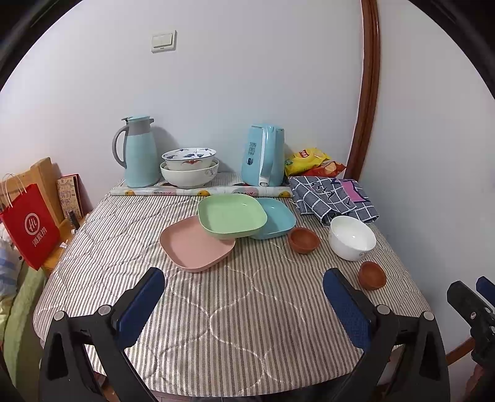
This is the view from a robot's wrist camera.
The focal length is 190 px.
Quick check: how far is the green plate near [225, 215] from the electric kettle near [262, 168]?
195mm or so.
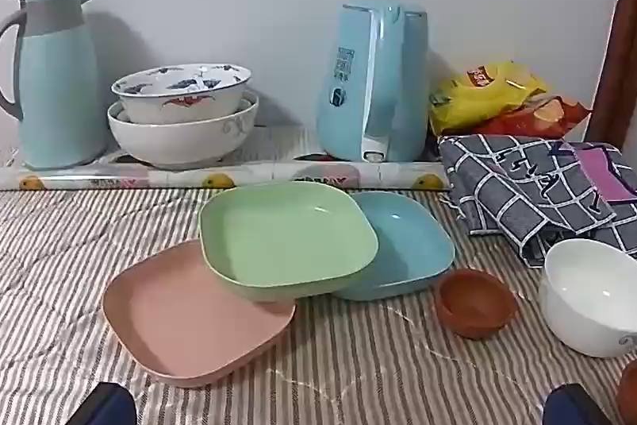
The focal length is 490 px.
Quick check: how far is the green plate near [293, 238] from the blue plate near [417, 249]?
125mm or so.
